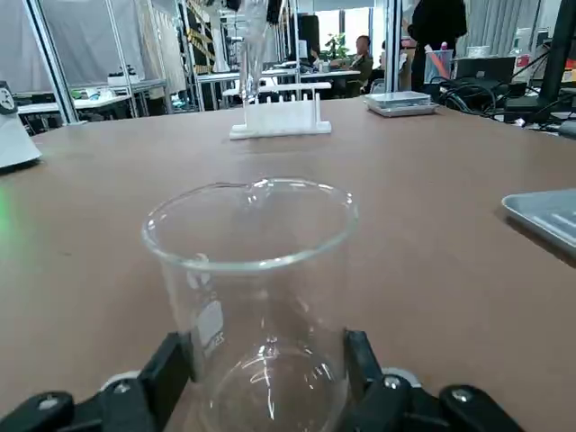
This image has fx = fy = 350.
Between pixel (140,290) and pixel (58,177), the one closer to the camera is pixel (140,290).
As the crow flies, pixel (340,319) to pixel (140,290) is 149 millimetres.
Of pixel (359,252) and pixel (340,319), the one nearer the lens is pixel (340,319).
